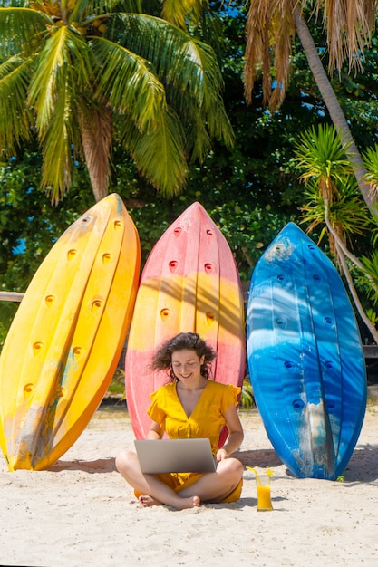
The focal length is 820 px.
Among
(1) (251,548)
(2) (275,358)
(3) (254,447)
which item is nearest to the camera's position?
(1) (251,548)

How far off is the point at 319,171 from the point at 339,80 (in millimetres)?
4719

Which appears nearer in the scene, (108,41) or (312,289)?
(312,289)

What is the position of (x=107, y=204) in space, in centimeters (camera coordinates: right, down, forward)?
(-75, -73, 747)

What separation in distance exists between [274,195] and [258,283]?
5.67 m

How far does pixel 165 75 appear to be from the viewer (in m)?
10.8

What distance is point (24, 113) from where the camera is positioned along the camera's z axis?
10609 mm

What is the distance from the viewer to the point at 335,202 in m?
7.61

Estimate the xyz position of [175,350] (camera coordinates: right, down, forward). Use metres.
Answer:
(-0.08, 0.37, 4.53)

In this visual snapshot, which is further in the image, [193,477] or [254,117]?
[254,117]

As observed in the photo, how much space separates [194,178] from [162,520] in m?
8.32

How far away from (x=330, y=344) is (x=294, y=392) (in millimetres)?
513

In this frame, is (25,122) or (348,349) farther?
(25,122)

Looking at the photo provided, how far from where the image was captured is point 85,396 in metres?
6.14

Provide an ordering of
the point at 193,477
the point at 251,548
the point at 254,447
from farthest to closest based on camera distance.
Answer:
1. the point at 254,447
2. the point at 193,477
3. the point at 251,548

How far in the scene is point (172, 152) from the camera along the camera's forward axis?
33.4ft

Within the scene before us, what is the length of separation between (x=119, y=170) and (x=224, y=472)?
821 centimetres

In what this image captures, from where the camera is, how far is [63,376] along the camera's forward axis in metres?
6.22

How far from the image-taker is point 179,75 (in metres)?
10.4

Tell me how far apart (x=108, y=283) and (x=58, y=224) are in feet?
17.4

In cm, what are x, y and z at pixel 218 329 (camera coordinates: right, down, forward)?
(24, 36, 645)

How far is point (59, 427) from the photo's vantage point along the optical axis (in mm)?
5984

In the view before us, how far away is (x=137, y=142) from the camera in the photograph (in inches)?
420
